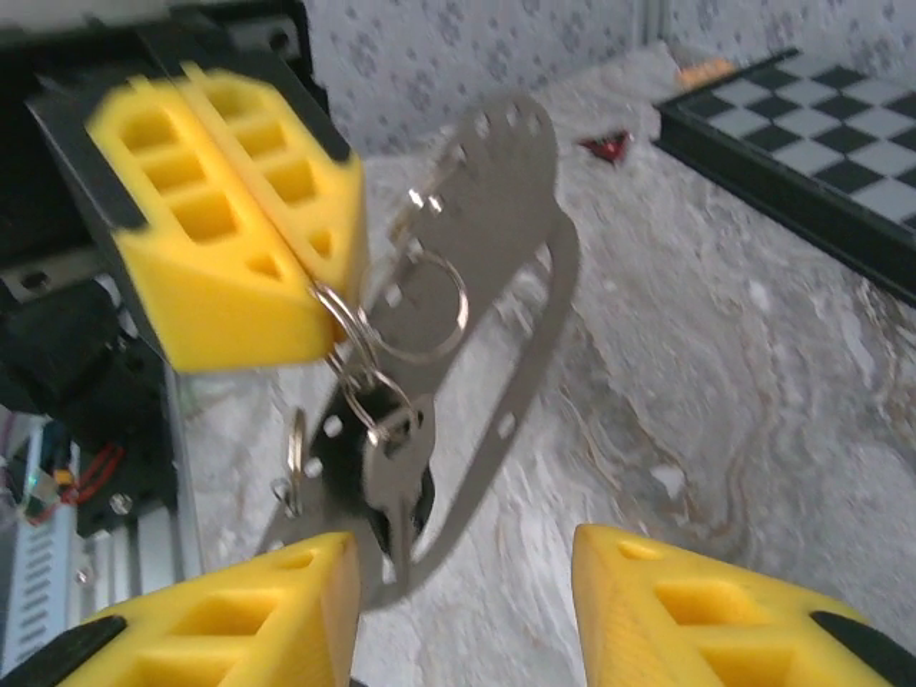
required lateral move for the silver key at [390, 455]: Left.
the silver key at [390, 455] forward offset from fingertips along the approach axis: 0.029 m.
